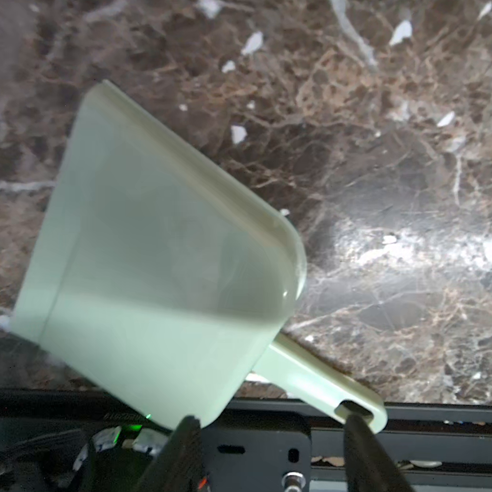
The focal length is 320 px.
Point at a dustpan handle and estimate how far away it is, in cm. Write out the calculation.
Pixel: (315, 378)
Edges: (313, 406), (335, 369)
Size in the image = √((335 − 313)² + (406 − 369)²) = 43 px
Real size ≈ 2.2 cm
Distance from the camera = focal length × real size ÷ size in the image = 320 × 2.2 ÷ 43 = 16.4 cm
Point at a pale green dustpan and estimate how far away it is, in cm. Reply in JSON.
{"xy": [158, 250], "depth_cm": 13.6}
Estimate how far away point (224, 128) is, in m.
0.133
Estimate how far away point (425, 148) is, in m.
0.131
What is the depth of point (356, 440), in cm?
8.2
